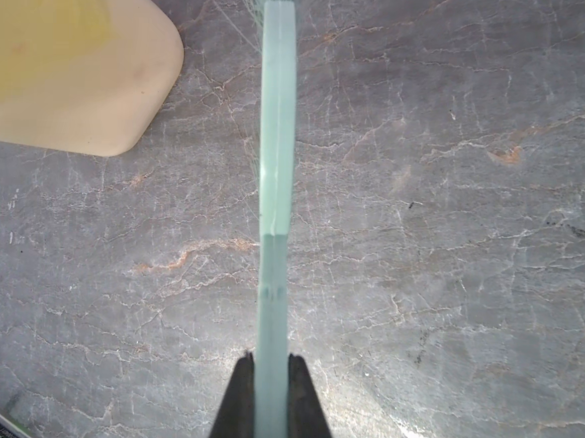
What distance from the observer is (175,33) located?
36.4 centimetres

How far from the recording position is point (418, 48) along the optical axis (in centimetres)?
28.9

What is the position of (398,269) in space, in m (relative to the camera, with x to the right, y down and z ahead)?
(0.087, 0.038, 0.294)

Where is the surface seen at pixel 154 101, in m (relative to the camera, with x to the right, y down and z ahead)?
(-0.161, -0.130, 0.374)

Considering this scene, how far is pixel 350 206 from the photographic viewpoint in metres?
0.309

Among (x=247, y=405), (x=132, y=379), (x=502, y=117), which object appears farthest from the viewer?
(x=132, y=379)

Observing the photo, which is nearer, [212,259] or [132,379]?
[212,259]

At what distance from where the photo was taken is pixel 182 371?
1.221 ft

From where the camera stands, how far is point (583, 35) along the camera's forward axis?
24.9 cm

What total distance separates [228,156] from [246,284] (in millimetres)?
127

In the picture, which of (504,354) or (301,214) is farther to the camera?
(301,214)

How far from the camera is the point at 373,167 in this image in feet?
0.990

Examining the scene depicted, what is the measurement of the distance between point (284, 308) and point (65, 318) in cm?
47.5

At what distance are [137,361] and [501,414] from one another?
0.354m

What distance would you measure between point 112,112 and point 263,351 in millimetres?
340

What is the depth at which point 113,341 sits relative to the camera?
412 mm

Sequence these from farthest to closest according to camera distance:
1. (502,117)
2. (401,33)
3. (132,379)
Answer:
(132,379), (401,33), (502,117)

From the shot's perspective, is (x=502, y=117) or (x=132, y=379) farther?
(x=132, y=379)

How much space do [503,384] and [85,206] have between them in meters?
0.480

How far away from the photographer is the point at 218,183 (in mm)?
360

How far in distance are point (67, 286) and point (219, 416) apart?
47.4 centimetres

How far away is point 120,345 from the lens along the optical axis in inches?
16.04

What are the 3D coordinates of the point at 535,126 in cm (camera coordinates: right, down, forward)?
(17.9, -6.6, 26.0)
